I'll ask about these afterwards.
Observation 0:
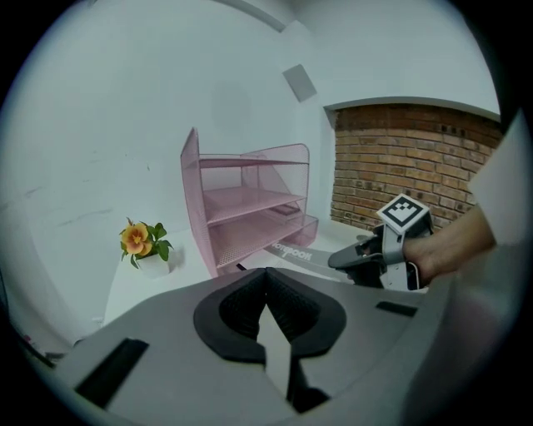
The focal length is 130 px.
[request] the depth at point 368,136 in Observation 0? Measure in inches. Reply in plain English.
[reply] Its depth is about 22.8 in.
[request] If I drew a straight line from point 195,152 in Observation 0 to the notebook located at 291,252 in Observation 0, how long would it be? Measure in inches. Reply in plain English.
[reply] ~11.0 in
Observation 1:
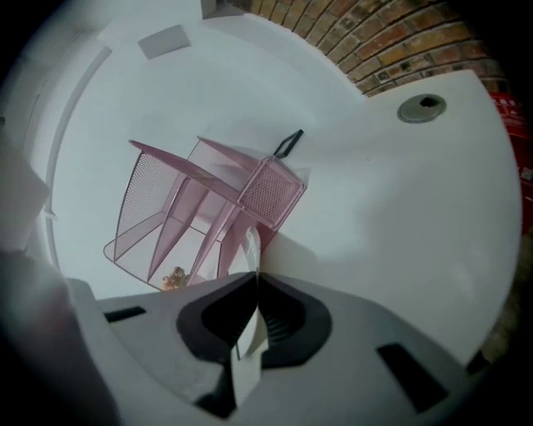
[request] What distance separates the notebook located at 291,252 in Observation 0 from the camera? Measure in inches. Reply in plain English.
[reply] Maybe 11.6 in.
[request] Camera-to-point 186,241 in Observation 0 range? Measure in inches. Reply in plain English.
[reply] Approximately 14.3 in.
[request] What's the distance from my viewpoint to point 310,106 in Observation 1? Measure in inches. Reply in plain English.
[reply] 16.1 in from the camera.
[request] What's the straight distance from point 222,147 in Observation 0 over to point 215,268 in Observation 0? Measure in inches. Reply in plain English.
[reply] Best guess: 18.2 in.
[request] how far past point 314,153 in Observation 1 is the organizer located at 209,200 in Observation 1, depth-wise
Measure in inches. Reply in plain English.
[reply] 10.0 in, approximately.
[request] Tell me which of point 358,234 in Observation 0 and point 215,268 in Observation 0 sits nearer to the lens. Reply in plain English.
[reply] Point 215,268 in Observation 0, I think.
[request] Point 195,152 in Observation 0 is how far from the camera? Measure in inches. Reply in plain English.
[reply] Estimated at 5.1 in.
